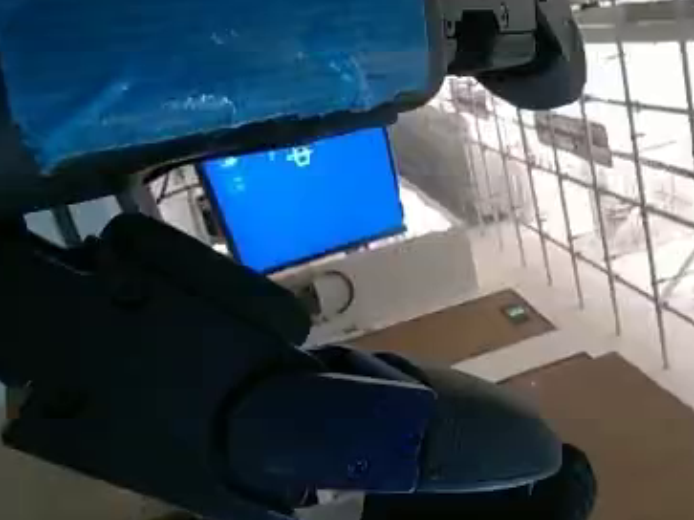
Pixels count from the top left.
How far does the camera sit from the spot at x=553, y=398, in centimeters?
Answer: 344.2 centimeters.
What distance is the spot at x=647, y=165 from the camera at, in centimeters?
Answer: 395.4 centimeters.
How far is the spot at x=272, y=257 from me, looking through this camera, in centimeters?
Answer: 131.0 centimeters.
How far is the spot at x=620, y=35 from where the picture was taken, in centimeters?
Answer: 375.7 centimeters.
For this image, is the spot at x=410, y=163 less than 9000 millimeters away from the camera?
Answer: Yes.
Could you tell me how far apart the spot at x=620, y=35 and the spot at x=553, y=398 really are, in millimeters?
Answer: 1916 millimeters.
